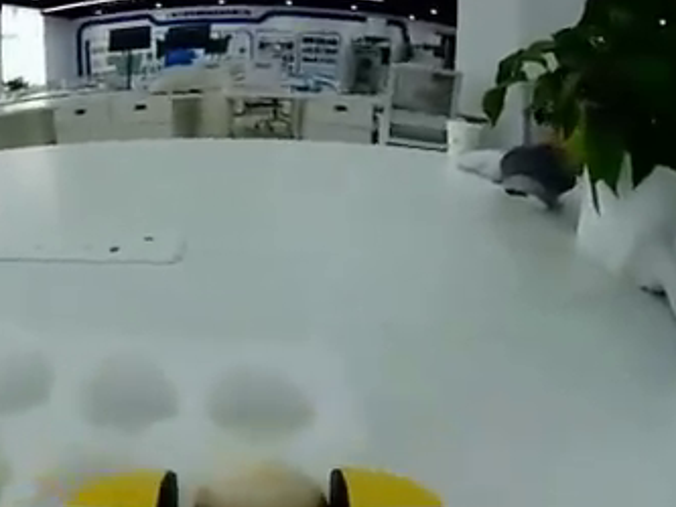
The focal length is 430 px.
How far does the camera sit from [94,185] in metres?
0.511

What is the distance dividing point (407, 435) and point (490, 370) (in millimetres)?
82

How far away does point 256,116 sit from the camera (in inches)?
231.98

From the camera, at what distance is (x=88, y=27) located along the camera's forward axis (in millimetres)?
5212

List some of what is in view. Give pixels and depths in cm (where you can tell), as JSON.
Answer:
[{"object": "flat sheet", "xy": [43, 252], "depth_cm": 32.0}, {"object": "white tray", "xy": [3, 380], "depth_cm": 13.7}, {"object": "potted plant", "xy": [652, 96]}]

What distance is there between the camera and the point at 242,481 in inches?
3.90

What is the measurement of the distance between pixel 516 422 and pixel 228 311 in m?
0.193

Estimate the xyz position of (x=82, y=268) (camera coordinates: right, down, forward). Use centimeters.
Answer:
(-20.7, 1.1, 30.5)

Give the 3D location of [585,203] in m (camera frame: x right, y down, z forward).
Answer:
(0.315, -0.064, 0.473)

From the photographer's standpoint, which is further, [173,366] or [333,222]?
[333,222]

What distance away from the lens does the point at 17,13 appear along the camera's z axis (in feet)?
15.194

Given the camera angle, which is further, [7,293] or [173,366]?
[7,293]

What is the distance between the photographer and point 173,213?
0.431m

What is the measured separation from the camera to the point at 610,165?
348 millimetres

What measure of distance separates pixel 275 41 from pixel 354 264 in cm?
622.2

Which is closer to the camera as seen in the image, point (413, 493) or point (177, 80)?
point (413, 493)

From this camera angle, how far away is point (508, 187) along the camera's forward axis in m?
0.646

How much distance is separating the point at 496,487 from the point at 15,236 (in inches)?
18.08
